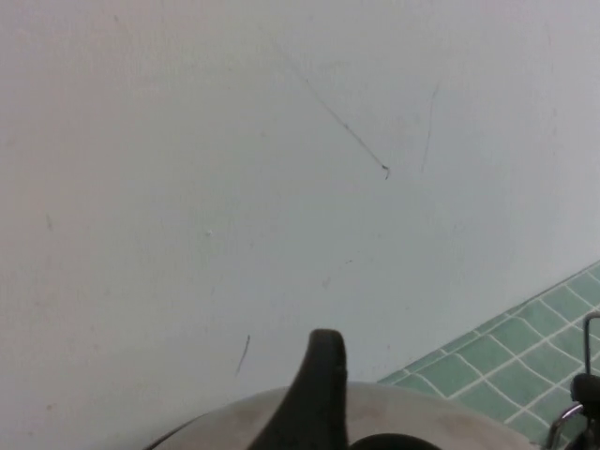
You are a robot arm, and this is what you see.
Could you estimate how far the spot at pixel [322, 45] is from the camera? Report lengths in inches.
12 in
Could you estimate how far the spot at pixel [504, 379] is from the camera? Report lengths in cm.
51 cm
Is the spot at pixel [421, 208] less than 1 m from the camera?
yes
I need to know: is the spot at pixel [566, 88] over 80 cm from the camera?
no
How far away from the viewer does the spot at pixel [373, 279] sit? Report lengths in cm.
43 cm
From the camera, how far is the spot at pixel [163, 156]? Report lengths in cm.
29 cm
